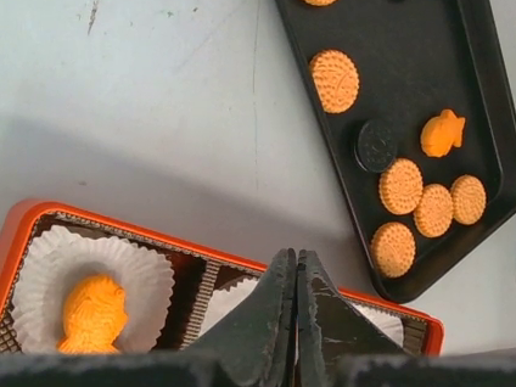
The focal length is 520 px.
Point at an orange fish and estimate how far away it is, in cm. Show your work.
Location: (93, 308)
Edges: (63, 311), (128, 319)
Apparent span = sqrt((128 - 63)^2 + (319 - 311)^2) = 65 px
True span: about 3.6 cm
Distance = focal length * true span / apparent span = 520 * 3.6 / 65 = 28.8 cm
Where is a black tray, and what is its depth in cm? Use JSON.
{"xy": [419, 43], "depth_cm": 47.4}
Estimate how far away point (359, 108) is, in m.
0.435
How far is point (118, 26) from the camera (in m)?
0.320
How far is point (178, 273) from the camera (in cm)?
31.3
